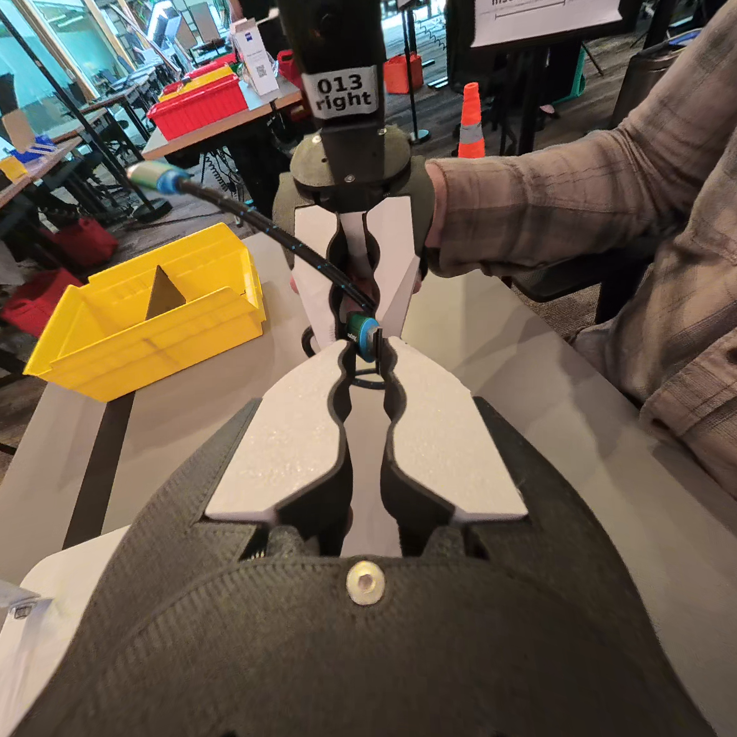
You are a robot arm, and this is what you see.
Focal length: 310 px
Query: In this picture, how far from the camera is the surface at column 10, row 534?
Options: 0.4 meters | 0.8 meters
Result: 0.4 meters
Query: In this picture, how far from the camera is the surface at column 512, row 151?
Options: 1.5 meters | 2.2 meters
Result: 2.2 meters
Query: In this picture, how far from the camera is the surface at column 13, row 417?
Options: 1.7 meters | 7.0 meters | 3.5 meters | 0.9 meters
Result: 1.7 meters
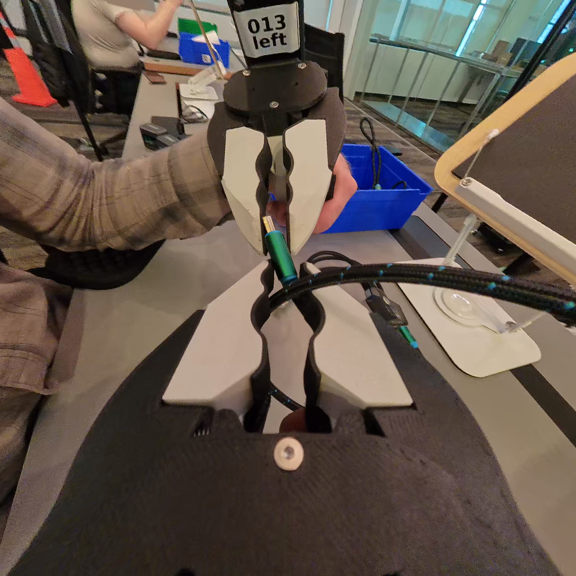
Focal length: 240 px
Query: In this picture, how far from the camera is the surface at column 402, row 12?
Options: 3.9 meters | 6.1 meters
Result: 3.9 meters
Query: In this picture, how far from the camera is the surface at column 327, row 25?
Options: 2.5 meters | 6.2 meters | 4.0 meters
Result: 4.0 meters
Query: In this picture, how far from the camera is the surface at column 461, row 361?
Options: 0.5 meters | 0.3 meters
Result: 0.3 meters
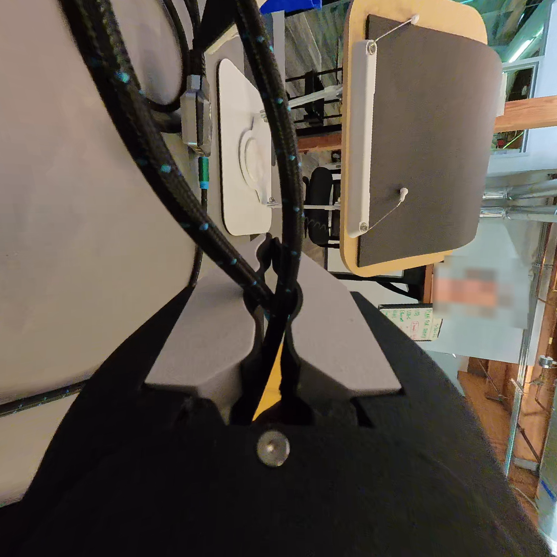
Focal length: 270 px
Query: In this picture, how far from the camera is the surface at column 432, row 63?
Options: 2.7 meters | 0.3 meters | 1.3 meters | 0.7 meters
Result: 0.3 meters
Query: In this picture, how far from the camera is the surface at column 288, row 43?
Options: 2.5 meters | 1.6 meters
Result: 2.5 meters
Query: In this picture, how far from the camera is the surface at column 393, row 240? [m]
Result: 0.4 meters.
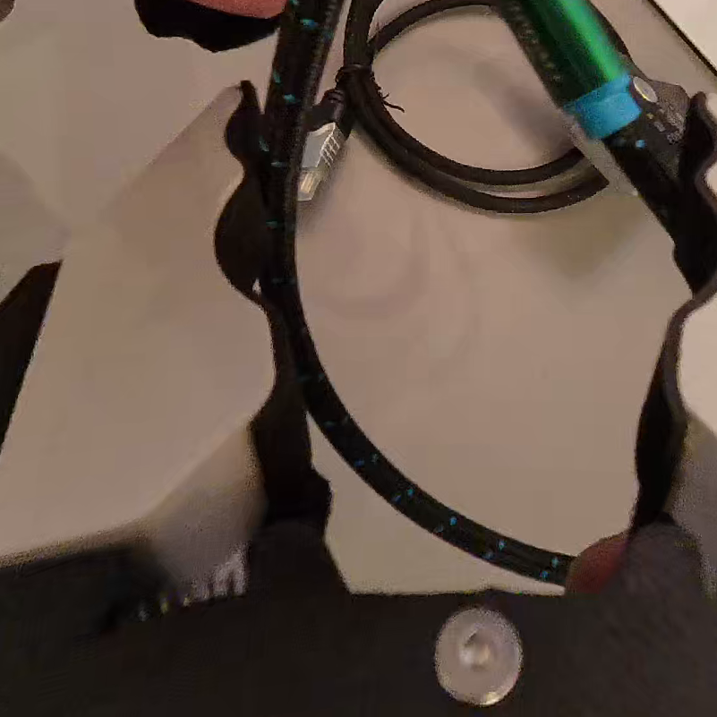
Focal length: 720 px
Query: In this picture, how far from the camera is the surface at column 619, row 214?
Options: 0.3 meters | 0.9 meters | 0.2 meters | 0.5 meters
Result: 0.3 meters
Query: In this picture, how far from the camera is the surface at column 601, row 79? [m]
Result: 0.1 meters.
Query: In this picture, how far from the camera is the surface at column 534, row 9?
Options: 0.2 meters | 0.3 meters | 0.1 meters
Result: 0.1 meters
